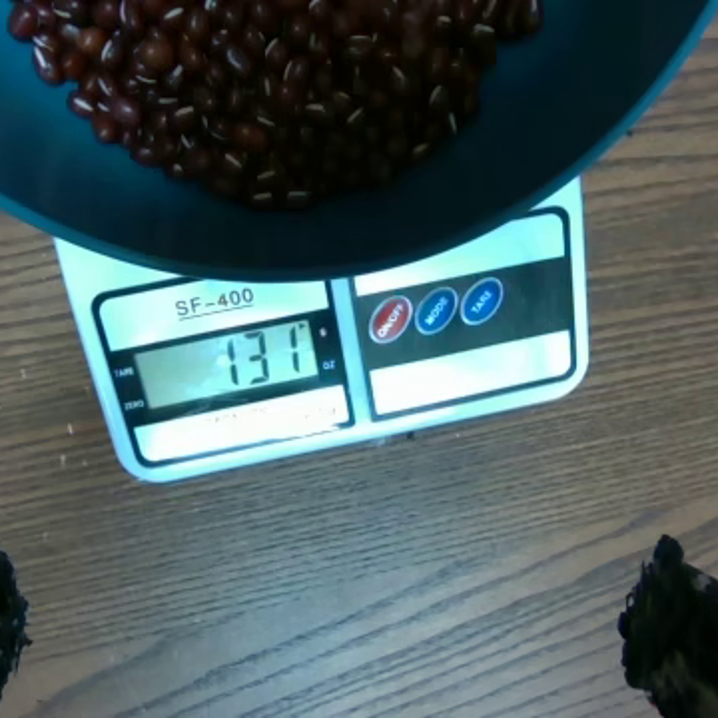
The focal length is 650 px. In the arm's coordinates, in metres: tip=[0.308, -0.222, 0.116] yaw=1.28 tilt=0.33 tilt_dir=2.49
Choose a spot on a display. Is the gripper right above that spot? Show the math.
Display: at (230, 363)
Going straight down, the gripper lands at: (296, 416)
Error right in the image ≈ -0.020 m
Error up in the image ≈ 0.017 m
Image right, in the arm's axes = (cos(yaw), sin(yaw)) = (cos(1.28), sin(1.28)) = (0.287, 0.958)
Image up, in the arm's axes = (-sin(yaw), cos(yaw)) = (-0.958, 0.287)
Move = error right * image right + error up * image up = -0.020 * (0.287, 0.958) + 0.017 * (-0.958, 0.287) = (-0.022, -0.014) m
Target = tip + move = (0.308, -0.222) + (-0.022, -0.014) = (0.286, -0.236) m
Length of the move = sqrt((-0.022)^2 + (-0.014)^2) = 0.026 m
Lined up (within 0.02 m)? 0.026 >= 0.02, so no
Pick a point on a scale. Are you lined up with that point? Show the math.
Scale: at (467, 379)
Going straight down, the gripper lands at: (296, 416)
Error right in the image ≈ 0.054 m
Error up in the image ≈ 0.011 m
Image right, in the arm's axes = (cos(yaw), sin(yaw)) = (cos(1.28), sin(1.28)) = (0.287, 0.958)
Image up, in the arm's axes = (-sin(yaw), cos(yaw)) = (-0.958, 0.287)
Move = error right * image right + error up * image up = 0.054 * (0.287, 0.958) + 0.011 * (-0.958, 0.287) = (0.005, 0.055) m
Target = tip + move = (0.308, -0.222) + (0.005, 0.055) = (0.313, -0.167) m
Length of the move = sqrt(0.005^2 + 0.055^2) = 0.055 m
Lined up (within 0.02 m)? 0.055 >= 0.02, so no
